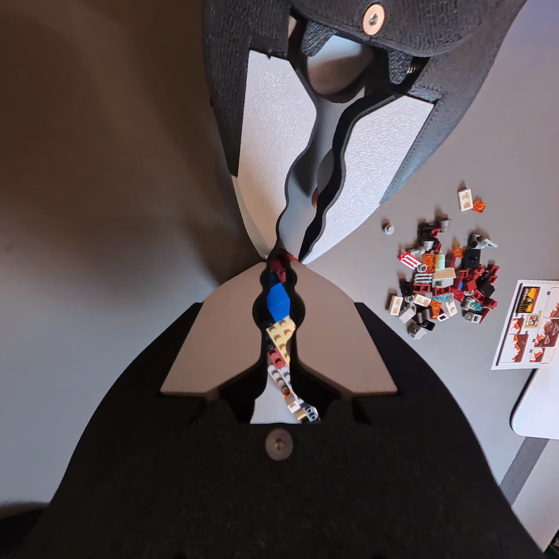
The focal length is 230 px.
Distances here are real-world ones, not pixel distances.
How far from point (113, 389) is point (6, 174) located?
5.77 inches

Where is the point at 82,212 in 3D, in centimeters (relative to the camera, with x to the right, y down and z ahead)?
(-11.5, -3.9, 13.7)

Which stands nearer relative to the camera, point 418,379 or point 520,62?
point 418,379

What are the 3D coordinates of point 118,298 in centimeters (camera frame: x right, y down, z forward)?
(-10.5, 1.3, 15.2)

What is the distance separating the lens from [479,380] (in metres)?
0.25

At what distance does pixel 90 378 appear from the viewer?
15.9 centimetres

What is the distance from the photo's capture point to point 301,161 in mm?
159

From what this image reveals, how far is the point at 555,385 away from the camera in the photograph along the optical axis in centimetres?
27.3

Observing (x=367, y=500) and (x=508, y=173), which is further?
(x=508, y=173)

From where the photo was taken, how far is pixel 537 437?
0.29m

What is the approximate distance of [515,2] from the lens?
0.222 ft

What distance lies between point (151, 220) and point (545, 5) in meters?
0.32

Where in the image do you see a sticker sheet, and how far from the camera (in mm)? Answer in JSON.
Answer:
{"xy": [532, 323], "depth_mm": 245}

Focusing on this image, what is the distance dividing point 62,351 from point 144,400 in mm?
139

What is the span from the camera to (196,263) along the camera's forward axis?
0.16 meters

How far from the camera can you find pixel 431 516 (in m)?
0.04

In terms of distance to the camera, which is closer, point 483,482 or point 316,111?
point 483,482

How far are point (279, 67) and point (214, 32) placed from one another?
21mm
